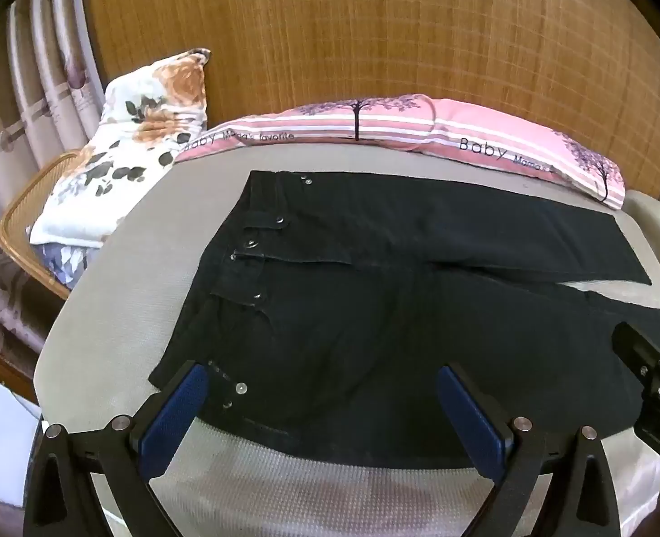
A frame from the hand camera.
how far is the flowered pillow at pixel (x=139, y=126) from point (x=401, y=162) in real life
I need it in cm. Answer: Roughly 67.7 centimetres
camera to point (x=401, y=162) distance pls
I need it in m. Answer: Roughly 0.442 metres
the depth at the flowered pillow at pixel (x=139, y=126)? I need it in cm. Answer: Roughly 55.0 centimetres
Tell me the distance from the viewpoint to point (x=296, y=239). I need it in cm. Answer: Roughly 31.1 centimetres
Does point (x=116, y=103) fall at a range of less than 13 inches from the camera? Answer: No
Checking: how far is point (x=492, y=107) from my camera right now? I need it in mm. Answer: Roughly 489 millimetres
